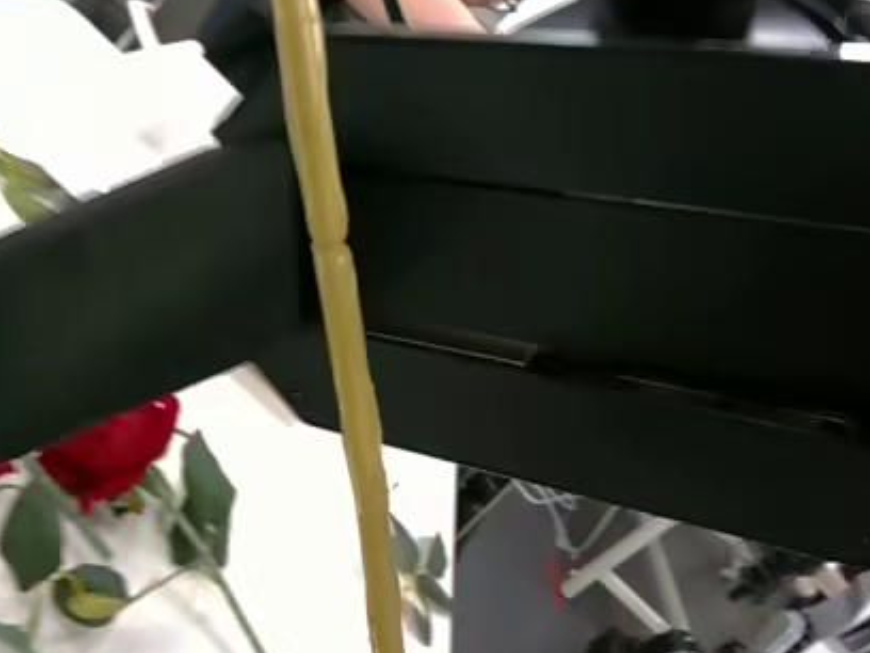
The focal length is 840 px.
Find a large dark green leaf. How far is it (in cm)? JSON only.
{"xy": [28, 540], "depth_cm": 39.9}
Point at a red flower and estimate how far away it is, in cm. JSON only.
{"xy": [118, 455], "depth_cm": 47.4}
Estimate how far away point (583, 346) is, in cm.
11.6
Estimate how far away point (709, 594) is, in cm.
332.7
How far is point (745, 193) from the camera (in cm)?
9.6
